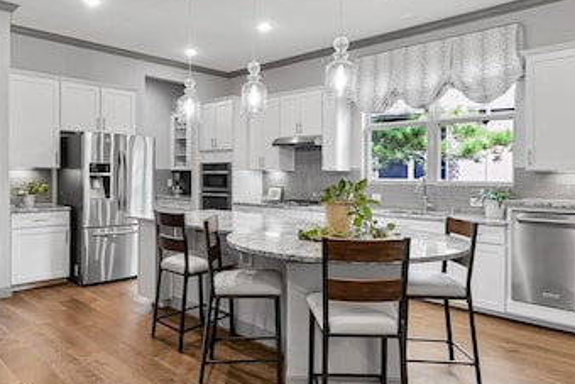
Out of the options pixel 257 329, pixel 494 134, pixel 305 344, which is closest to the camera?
pixel 305 344

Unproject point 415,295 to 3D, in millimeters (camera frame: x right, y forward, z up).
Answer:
(701, 2652, -572)

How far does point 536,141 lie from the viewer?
13.8ft

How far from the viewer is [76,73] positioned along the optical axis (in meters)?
5.65

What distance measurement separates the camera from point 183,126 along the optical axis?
7.14 metres

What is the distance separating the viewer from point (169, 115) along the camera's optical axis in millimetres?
7241

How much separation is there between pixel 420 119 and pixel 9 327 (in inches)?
179

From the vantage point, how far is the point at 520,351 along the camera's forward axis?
350cm

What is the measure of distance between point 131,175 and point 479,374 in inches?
162

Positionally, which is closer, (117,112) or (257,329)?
(257,329)

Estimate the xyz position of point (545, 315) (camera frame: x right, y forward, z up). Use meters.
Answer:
(2.10, 3.97, -1.01)

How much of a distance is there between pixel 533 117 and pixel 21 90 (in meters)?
5.08

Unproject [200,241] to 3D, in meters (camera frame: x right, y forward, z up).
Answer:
(-0.72, 3.76, -0.39)

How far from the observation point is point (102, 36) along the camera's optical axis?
5.48 m

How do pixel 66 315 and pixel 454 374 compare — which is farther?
pixel 66 315

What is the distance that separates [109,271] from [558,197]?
462 centimetres

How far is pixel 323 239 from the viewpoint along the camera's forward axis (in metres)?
2.12

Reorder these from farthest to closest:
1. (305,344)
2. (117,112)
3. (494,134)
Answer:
(117,112)
(494,134)
(305,344)

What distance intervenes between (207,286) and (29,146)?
9.18ft

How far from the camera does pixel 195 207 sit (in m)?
6.74

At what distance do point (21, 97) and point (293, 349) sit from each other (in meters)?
4.13

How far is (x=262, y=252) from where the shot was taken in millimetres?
2382

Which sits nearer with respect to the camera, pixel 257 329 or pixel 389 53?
pixel 257 329
